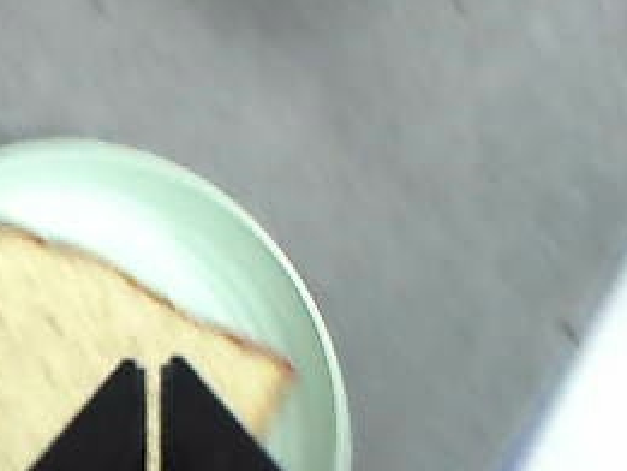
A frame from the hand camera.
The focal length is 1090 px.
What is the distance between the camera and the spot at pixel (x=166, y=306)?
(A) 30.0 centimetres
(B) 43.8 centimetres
(B) 43.8 centimetres
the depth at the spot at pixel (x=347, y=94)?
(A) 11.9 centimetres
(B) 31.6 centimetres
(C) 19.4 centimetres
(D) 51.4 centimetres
(D) 51.4 centimetres
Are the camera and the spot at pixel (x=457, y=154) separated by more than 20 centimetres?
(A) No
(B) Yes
(B) Yes
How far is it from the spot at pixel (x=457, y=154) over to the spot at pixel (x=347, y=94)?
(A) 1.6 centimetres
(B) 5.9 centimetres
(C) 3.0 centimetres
(B) 5.9 centimetres
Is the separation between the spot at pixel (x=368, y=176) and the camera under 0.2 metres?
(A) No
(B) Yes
(A) No
